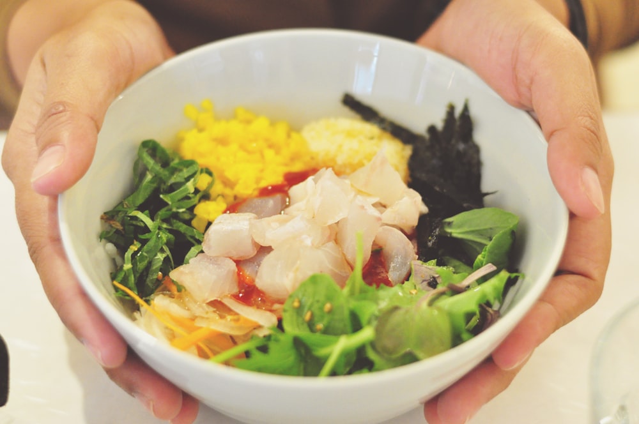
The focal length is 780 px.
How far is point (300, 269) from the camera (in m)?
0.281
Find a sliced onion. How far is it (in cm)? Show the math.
Pixel: (252, 312)
Opposite edges: (220, 299), (277, 324)
Span in pixels = sqrt((277 - 220)^2 + (324 - 299)^2) = 62 px
True span: about 2.2 cm
Distance from the camera = focal length * true span / span in pixels = 780 * 2.2 / 62 = 27.7 cm
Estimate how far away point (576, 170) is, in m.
0.283
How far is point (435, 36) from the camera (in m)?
0.405
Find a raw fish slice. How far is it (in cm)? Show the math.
Pixel: (300, 267)
Opposite edges: (256, 278), (343, 257)
Span in pixels = sqrt((343 - 256)^2 + (278 - 257)^2) = 89 px
True span: about 3.3 cm
Distance from the camera = focal length * true span / span in pixels = 780 * 3.3 / 89 = 28.9 cm
